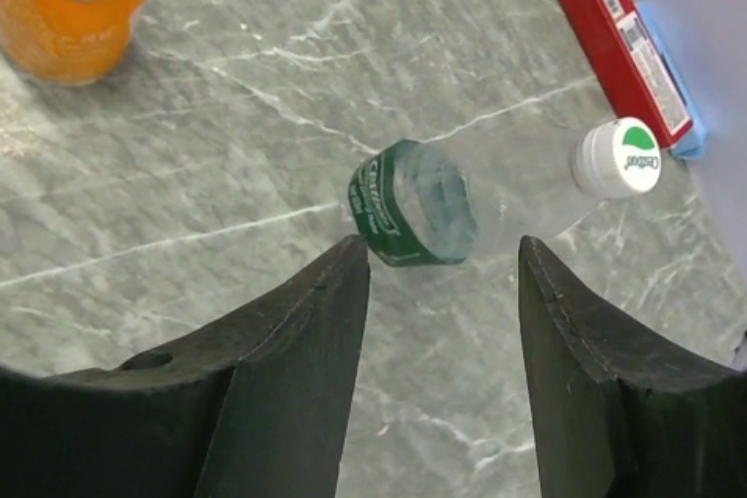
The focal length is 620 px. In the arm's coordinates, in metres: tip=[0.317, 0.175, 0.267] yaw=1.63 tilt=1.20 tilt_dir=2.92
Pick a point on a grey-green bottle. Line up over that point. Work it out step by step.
Grey-green bottle: pixel (420, 207)
Going straight down, the gripper lands at: (192, 289)
Gap right in the image ≈ 0.097 m
Gap up in the image ≈ 0.045 m
Image right, in the arm's axes = (cos(yaw), sin(yaw)) = (cos(1.63), sin(1.63)) = (-0.059, 0.998)
Image up, in the arm's axes = (-sin(yaw), cos(yaw)) = (-0.998, -0.059)
Move = gap right × image right + gap up × image up = 0.097 × (-0.059, 0.998) + 0.045 × (-0.998, -0.059) = (-0.051, 0.094) m
New position = tip + move = (0.317, 0.175) + (-0.051, 0.094) = (0.266, 0.269) m
Distance to move = √((-0.051)² + 0.094²) = 0.107 m
Lined up before moving (within 0.02 m)? 0.107 ≥ 0.02, so no
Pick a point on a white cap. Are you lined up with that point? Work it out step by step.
White cap: pixel (624, 155)
Going straight down, the gripper lands at: (192, 289)
Gap right in the image ≈ 0.108 m
Gap up in the image ≈ 0.049 m
Image right, in the arm's axes = (cos(yaw), sin(yaw)) = (cos(1.63), sin(1.63)) = (-0.059, 0.998)
Image up, in the arm's axes = (-sin(yaw), cos(yaw)) = (-0.998, -0.059)
Move = gap right × image right + gap up × image up = 0.108 × (-0.059, 0.998) + 0.049 × (-0.998, -0.059) = (-0.055, 0.105) m
New position = tip + move = (0.317, 0.175) + (-0.055, 0.105) = (0.262, 0.280) m
Distance to move = √((-0.055)² + 0.105²) = 0.119 m
Lined up (within 0.02 m)? 0.119 ≥ 0.02, so no
